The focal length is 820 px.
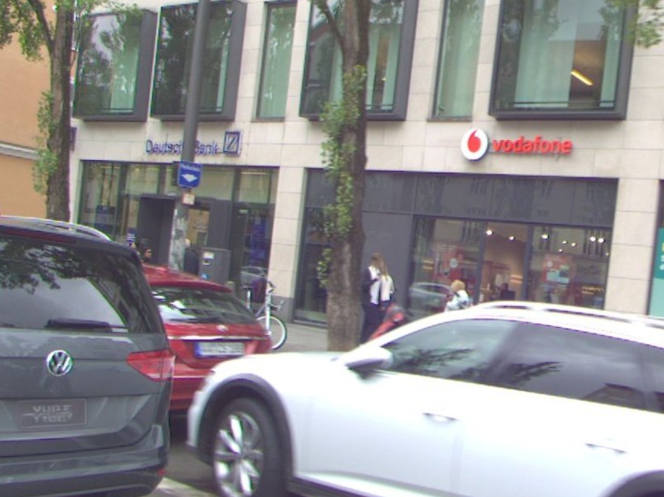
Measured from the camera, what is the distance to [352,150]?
12275 millimetres

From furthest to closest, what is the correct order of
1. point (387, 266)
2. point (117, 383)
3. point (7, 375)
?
point (387, 266), point (117, 383), point (7, 375)

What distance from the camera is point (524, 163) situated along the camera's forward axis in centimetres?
1778

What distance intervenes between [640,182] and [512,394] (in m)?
13.1

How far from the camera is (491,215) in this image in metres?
18.4

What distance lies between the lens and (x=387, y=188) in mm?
20383

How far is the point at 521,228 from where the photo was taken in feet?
65.6

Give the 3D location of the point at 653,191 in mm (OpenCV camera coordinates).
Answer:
(6415, -1141, 15786)

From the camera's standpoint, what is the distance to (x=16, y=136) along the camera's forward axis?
37869 millimetres

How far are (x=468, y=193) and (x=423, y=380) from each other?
1464 cm

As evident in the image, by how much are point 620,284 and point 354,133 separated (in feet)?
22.9

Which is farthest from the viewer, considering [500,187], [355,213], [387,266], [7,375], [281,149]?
[281,149]

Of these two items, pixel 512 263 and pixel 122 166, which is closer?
pixel 512 263

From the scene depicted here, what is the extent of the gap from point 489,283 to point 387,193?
12.9 ft

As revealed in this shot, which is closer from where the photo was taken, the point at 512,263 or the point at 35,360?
the point at 35,360

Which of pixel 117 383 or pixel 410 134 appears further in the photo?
pixel 410 134

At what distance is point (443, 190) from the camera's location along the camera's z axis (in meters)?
19.4

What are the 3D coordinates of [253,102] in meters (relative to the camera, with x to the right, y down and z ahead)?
(-2.01, -3.78, 23.55)

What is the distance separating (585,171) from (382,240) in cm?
558

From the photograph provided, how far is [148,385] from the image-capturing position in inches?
164

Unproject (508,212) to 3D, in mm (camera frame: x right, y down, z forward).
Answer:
(3923, -806, 18154)

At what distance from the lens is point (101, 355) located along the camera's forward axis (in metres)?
3.94

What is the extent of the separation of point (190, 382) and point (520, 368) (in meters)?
1.65
